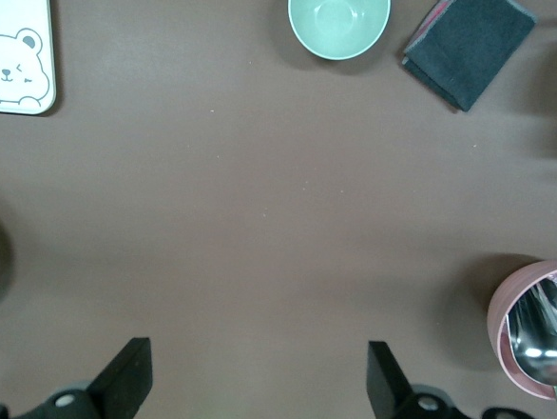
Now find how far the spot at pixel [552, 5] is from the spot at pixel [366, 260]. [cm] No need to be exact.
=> 41 cm
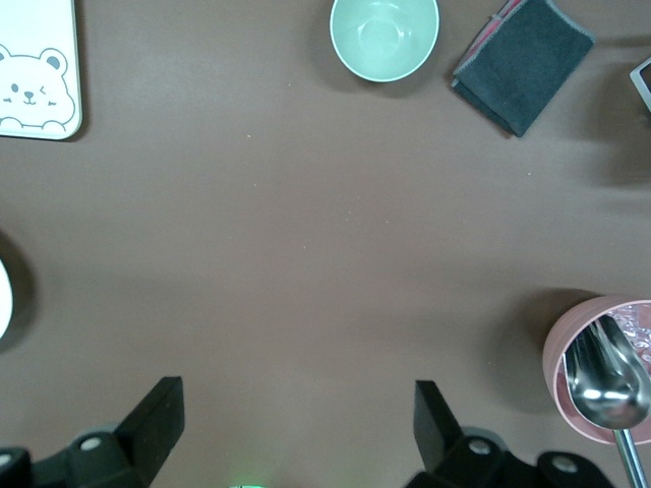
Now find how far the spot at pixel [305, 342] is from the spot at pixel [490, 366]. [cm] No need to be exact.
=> 27 cm
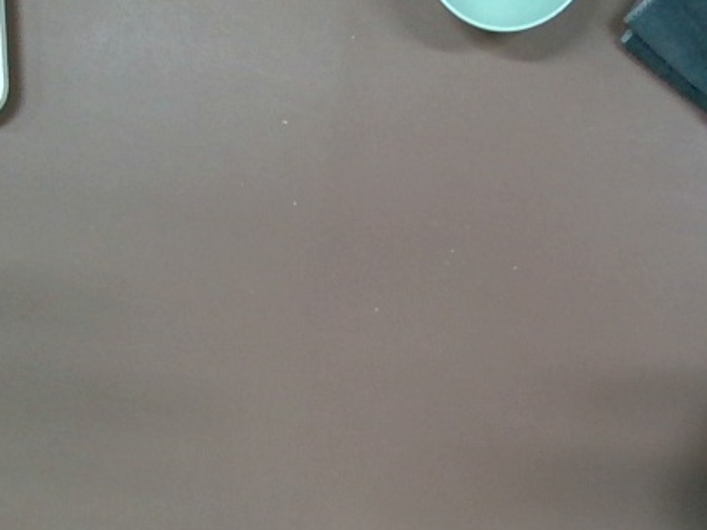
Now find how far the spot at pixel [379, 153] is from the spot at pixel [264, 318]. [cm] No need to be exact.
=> 16 cm
